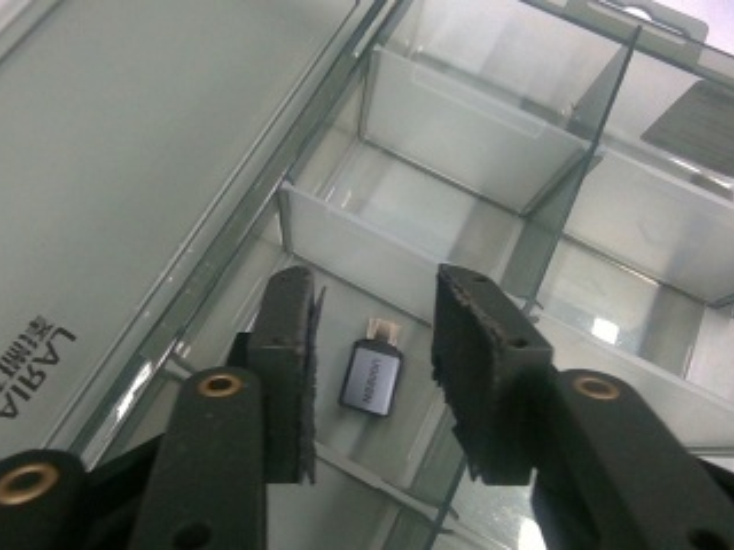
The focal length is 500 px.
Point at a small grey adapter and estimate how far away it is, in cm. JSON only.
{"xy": [372, 374], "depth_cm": 13.9}
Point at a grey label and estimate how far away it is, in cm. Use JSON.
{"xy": [723, 124], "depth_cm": 15.3}
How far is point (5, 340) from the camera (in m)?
0.14
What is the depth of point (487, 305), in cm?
8.5
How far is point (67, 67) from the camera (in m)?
0.18
